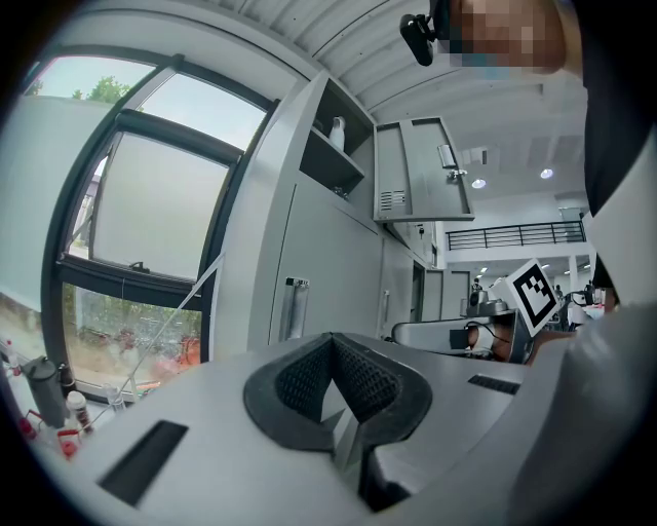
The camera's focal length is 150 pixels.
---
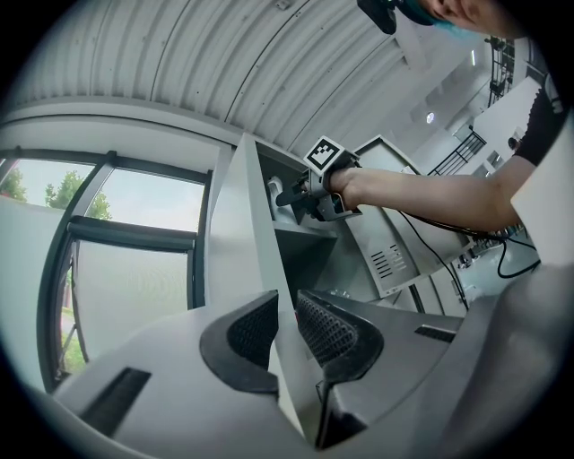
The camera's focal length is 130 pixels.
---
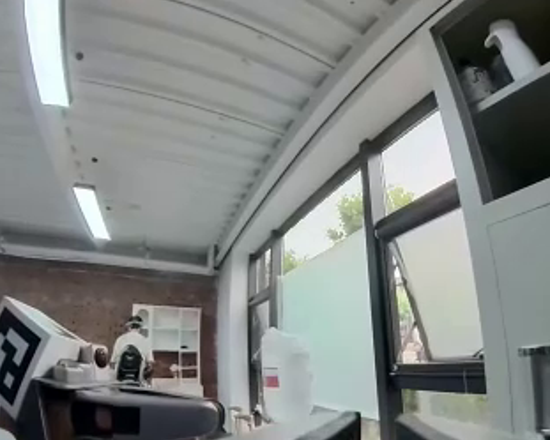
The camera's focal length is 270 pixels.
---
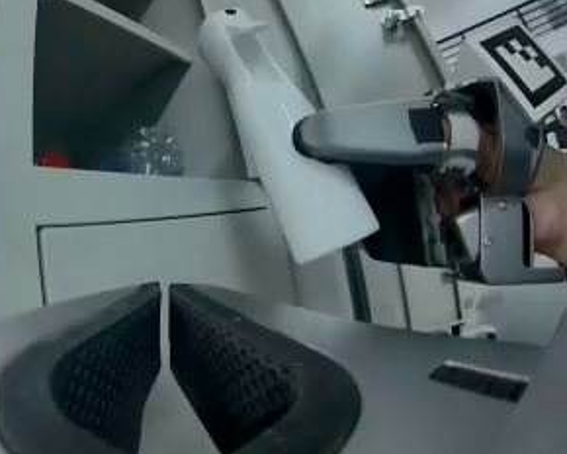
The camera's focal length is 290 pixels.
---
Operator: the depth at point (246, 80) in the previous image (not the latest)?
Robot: around 1.910 m
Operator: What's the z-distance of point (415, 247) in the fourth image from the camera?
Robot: around 0.224 m
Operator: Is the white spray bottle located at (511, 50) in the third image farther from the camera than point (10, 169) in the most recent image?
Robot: yes
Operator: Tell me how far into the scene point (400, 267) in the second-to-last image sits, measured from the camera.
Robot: around 1.401 m
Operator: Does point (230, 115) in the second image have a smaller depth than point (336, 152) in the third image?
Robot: yes
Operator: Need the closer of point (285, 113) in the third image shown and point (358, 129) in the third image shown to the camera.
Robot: point (358, 129) in the third image shown
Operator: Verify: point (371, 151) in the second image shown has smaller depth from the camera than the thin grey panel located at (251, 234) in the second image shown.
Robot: no
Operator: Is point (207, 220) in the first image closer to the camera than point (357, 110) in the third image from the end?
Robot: yes
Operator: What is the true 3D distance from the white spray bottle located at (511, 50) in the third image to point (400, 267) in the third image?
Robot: around 1.269 m
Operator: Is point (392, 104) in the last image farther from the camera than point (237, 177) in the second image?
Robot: no
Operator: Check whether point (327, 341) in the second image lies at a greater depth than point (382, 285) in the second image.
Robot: no
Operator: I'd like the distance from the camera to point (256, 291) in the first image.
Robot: around 0.186 m
